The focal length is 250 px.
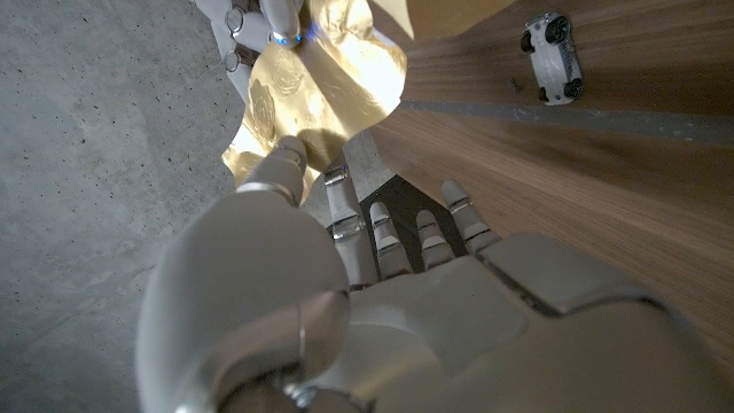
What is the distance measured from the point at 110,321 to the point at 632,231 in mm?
1354

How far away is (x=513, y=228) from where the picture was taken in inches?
16.71

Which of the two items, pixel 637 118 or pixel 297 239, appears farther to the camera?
pixel 637 118

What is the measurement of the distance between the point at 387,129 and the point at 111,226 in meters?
0.892

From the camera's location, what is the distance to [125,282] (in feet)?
2.830

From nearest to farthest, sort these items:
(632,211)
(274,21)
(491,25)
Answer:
(274,21)
(632,211)
(491,25)

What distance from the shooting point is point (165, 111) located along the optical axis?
0.723m

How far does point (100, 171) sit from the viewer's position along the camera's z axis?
28.94 inches

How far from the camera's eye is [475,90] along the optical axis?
1.116ft

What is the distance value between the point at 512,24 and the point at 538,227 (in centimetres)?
24.7

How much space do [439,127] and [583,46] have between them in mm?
264

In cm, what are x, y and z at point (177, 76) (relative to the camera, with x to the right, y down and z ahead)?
(-50.5, -34.5, 70.0)

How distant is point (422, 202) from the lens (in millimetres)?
742

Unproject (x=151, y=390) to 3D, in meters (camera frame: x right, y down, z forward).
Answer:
(-0.033, 0.026, 0.041)

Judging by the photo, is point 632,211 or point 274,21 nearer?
point 274,21

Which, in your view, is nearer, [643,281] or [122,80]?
[643,281]

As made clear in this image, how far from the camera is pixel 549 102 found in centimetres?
24.3

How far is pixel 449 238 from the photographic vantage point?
58.8 centimetres

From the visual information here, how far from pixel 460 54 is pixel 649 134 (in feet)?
0.692

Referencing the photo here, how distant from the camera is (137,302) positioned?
0.897 metres

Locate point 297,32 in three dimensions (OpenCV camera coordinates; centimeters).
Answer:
(-3.4, -8.8, 13.5)

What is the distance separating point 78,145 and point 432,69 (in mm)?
937

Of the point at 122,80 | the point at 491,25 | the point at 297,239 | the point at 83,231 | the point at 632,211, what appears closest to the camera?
the point at 297,239
